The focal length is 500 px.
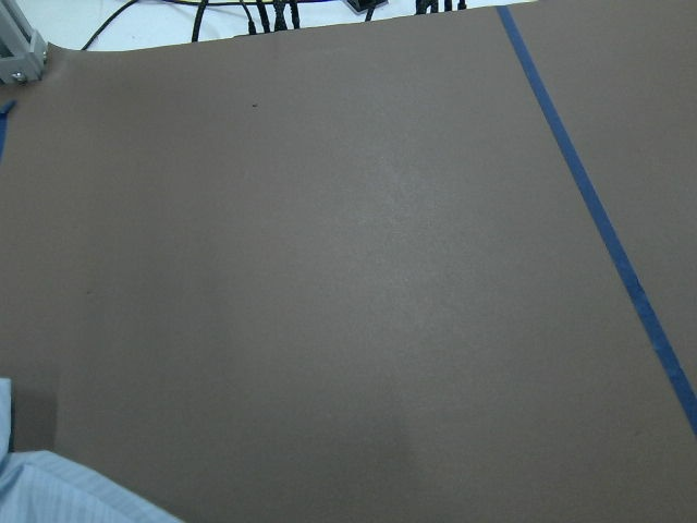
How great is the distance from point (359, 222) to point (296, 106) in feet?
0.37

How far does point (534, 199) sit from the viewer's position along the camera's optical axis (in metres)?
0.34

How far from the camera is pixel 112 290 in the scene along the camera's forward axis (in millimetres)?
305

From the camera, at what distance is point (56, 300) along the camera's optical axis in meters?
0.30

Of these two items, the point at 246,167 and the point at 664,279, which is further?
the point at 246,167

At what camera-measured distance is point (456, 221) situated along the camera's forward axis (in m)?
0.33

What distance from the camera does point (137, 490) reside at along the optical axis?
0.25 m

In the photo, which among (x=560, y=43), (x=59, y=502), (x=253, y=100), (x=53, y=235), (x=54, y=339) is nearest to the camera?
(x=59, y=502)

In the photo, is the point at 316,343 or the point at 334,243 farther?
the point at 334,243

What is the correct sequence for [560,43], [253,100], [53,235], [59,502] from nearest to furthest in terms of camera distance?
1. [59,502]
2. [53,235]
3. [253,100]
4. [560,43]

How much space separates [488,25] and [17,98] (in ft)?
1.23

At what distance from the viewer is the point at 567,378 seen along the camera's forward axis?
0.28 metres

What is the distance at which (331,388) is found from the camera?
0.904 ft

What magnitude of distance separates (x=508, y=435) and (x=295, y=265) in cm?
15.4

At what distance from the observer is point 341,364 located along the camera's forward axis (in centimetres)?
28.2

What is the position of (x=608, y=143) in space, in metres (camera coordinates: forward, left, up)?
(0.358, -0.184, 0.083)

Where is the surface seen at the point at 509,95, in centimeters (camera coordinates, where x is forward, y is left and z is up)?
(38.1, -12.0, 12.4)

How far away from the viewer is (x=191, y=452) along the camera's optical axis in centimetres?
26.0

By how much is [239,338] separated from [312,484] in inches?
3.51

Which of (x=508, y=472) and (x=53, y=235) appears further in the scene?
(x=53, y=235)

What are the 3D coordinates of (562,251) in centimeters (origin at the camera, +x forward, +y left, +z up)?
(31.6, -13.3, 0.5)

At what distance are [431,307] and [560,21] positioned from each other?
0.949 feet

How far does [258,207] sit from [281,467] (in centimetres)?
16.2
